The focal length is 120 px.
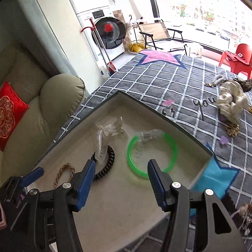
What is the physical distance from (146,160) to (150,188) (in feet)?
0.143

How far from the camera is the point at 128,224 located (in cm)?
12.8

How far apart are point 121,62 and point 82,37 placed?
0.838m

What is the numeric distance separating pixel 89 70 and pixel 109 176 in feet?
3.585

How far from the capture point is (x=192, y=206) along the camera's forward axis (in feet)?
0.201

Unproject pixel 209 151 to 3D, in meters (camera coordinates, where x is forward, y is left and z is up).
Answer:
(0.132, -0.116, -0.033)

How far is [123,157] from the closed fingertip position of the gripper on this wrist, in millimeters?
62

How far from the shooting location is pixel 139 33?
58.53 inches

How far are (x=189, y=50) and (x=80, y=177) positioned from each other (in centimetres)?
178.6

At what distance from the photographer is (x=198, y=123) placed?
0.197 meters

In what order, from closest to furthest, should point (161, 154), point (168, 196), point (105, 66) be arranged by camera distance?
point (168, 196) → point (161, 154) → point (105, 66)

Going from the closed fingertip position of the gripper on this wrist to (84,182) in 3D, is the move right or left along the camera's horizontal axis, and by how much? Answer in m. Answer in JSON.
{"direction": "left", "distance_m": 0.027}

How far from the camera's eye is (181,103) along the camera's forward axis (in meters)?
0.231

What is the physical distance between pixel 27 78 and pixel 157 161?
1.045 meters

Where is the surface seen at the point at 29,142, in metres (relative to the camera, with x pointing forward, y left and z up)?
(0.416, 0.445, -0.072)

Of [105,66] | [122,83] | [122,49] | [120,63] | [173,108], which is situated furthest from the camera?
[122,49]

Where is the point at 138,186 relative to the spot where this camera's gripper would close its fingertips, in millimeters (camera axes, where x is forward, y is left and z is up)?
(32, -23, -45)

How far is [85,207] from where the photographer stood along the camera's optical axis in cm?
15.1

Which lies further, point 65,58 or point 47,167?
point 65,58

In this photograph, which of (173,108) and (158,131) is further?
(173,108)

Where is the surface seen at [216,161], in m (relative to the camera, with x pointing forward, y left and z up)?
(0.150, -0.153, -0.056)

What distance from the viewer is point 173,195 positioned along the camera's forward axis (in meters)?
0.069

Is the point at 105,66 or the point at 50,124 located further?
the point at 105,66

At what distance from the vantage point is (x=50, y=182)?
0.185 m

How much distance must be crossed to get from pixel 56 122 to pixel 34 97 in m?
0.532

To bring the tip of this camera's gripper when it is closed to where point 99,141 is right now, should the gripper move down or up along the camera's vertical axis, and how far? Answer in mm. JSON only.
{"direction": "up", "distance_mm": 21}

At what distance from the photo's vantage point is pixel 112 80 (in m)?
0.328
